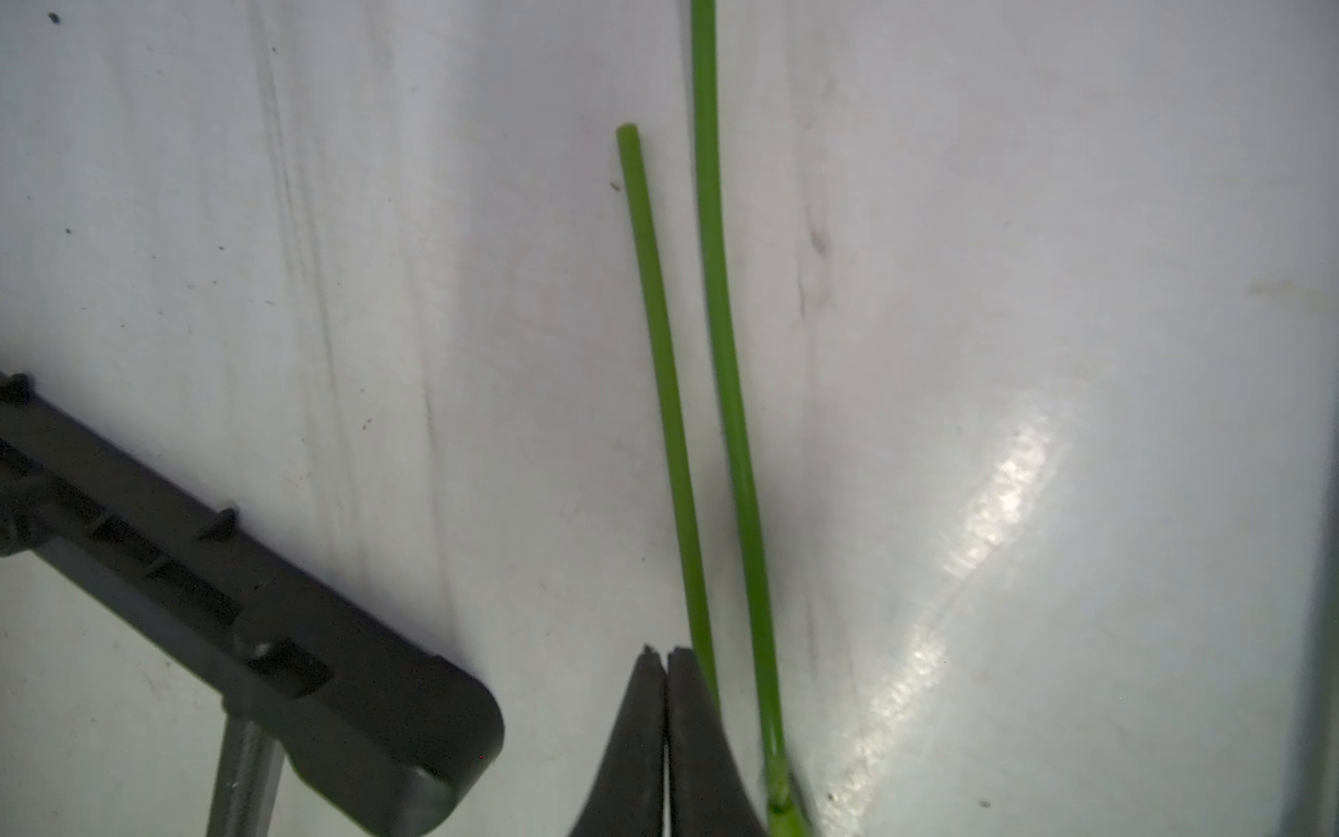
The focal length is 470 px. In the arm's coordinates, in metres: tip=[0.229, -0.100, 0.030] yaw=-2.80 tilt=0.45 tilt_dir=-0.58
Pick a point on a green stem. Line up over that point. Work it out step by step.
Green stem: pixel (630, 144)
Spot straight below the gripper: (687, 622)
Offset right in the picture ~ -0.012 m
Offset up in the picture ~ 0.103 m
Picture right, in the arm's axes = (cos(yaw), sin(yaw)) = (cos(-2.80), sin(-2.80)) = (-0.942, -0.335)
Picture up, in the arm's axes = (-sin(yaw), cos(yaw)) = (0.335, -0.942)
Move = offset right * picture right + offset up * picture up = -0.012 * (-0.942, -0.335) + 0.103 * (0.335, -0.942) = (0.046, -0.093) m
Goal = tip + move = (0.229, -0.100) + (0.046, -0.093) = (0.275, -0.193) m
Length of the move = sqrt(0.046**2 + (-0.093)**2) = 0.104 m
Lined up before the move (within 0.02 m)? 0.104 >= 0.02, so no
